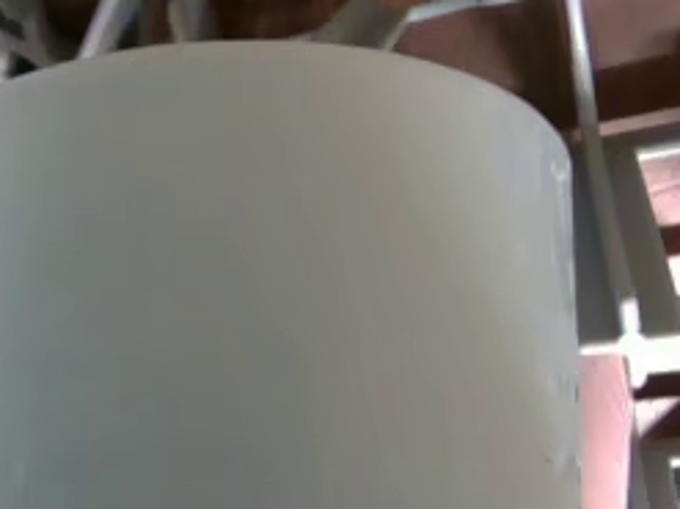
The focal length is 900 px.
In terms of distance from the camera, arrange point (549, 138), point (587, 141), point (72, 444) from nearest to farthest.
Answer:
point (72, 444)
point (549, 138)
point (587, 141)

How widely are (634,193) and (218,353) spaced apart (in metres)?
0.113

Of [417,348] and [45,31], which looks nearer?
[417,348]

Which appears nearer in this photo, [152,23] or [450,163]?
[450,163]

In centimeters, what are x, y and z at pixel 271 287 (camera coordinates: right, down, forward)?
(-0.5, 0.3, 6.7)

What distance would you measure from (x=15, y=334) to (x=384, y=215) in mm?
30

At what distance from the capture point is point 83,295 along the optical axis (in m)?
0.066

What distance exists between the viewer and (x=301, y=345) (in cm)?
6.7

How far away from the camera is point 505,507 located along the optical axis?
0.242ft

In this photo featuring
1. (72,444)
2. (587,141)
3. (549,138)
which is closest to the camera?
(72,444)

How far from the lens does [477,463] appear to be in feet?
0.237

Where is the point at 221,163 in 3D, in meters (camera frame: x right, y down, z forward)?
(-0.009, -0.007, 0.068)

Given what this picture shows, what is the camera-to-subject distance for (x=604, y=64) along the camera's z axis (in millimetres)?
196

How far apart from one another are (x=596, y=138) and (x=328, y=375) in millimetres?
132

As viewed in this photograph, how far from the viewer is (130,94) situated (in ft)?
0.224

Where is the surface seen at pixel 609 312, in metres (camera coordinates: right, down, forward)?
(0.035, 0.008, 0.125)

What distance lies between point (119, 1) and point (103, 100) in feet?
0.441

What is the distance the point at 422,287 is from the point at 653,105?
143 millimetres

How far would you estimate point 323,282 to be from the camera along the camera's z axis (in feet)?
0.223

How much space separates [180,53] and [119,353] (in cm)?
2.3

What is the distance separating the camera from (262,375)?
0.066 m

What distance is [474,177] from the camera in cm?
7.7

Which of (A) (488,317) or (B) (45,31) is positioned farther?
(B) (45,31)
